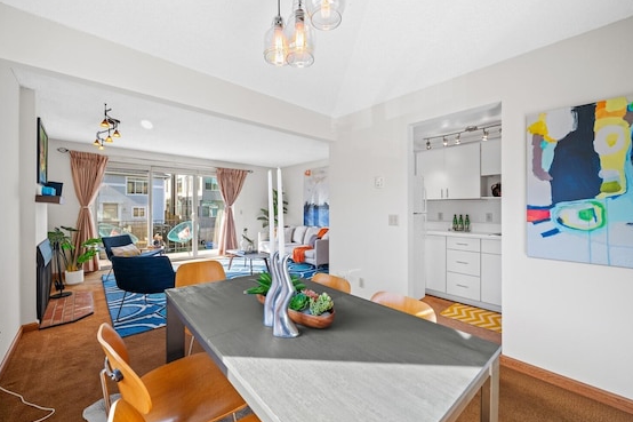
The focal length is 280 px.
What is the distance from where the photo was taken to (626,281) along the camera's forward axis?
1.74 metres

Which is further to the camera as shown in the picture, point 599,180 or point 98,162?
point 98,162

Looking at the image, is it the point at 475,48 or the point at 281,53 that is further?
the point at 475,48

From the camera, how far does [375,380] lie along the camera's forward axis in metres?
0.85

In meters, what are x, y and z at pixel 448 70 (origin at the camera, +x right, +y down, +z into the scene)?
(1.11, -1.18, 2.37)

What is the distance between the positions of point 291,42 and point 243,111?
1379 mm

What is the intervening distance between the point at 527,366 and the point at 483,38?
7.82ft

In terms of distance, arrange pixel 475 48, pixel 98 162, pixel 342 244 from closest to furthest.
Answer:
pixel 475 48
pixel 342 244
pixel 98 162

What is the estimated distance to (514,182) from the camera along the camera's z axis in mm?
2175

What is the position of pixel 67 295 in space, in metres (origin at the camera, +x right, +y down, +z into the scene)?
(-3.43, 1.16, 3.87)

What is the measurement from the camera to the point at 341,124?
11.6ft

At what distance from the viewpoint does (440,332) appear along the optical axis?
119 centimetres

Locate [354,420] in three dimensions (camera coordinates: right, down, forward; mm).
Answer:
(94, 513, 691)

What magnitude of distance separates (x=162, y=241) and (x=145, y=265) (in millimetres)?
3614

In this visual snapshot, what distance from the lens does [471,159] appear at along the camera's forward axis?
12.6 ft

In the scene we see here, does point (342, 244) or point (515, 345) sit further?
point (342, 244)

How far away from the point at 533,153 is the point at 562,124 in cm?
24

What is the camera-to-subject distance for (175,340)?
1758 mm

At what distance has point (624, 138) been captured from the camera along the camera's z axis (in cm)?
172

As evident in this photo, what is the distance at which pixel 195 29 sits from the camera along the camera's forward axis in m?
1.84

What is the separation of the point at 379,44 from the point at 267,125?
1313 millimetres

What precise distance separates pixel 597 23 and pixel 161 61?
2999 mm

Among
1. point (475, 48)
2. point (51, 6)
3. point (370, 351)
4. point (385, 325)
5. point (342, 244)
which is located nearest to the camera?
point (370, 351)
